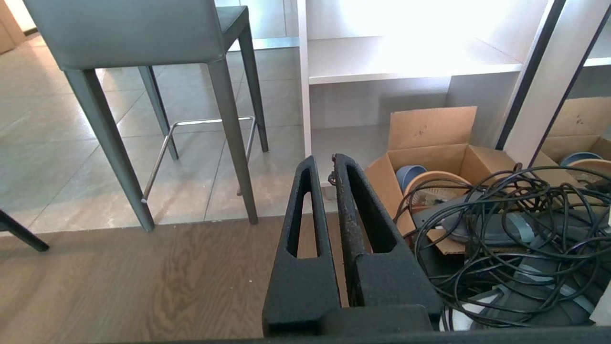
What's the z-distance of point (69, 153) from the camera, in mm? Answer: Point (69, 153) sits about 1393 mm away.
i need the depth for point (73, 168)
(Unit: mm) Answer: Point (73, 168) sits about 1299 mm away.
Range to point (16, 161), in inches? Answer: Looks like 53.5 in.
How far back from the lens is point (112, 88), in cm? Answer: Depth: 197.9 cm.
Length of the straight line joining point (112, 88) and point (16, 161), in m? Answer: Looks like 0.796 m.
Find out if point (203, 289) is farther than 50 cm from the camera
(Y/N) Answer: Y
